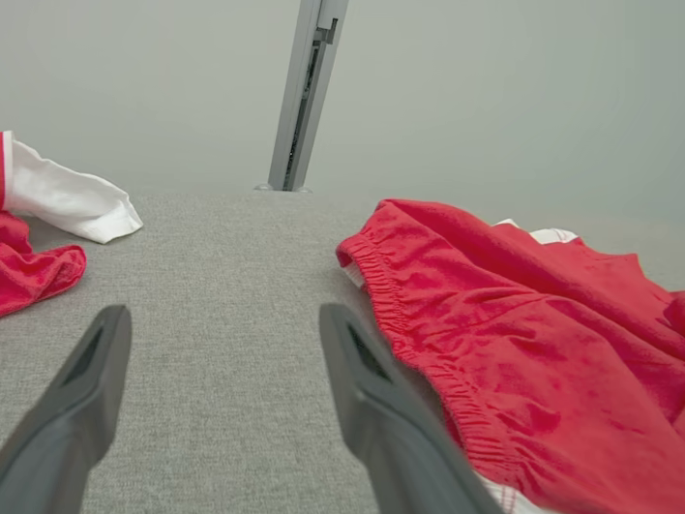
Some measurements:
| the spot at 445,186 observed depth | 977 mm |
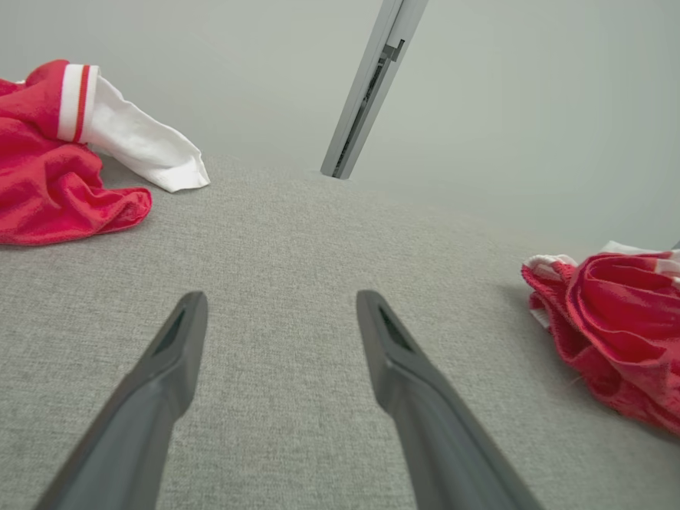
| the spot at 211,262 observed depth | 224 mm |
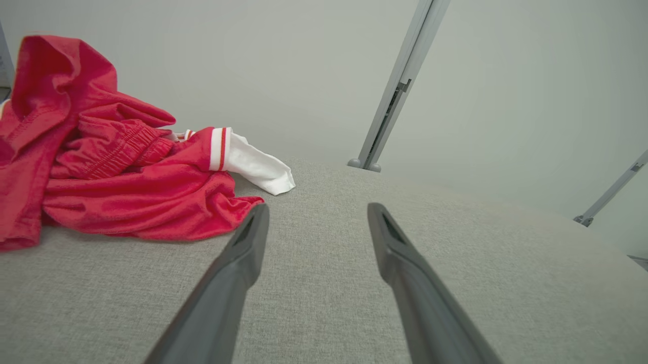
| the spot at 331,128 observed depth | 757 mm |
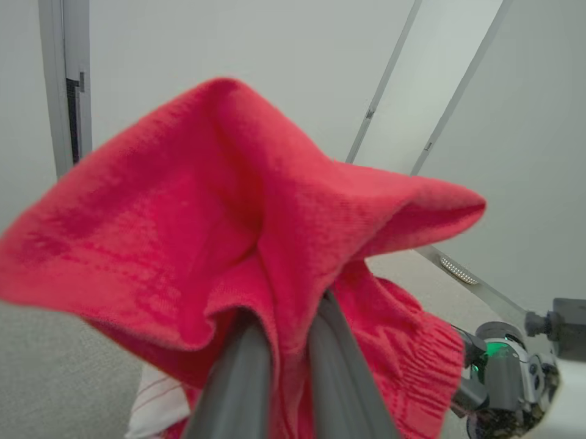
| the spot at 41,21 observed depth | 459 mm |
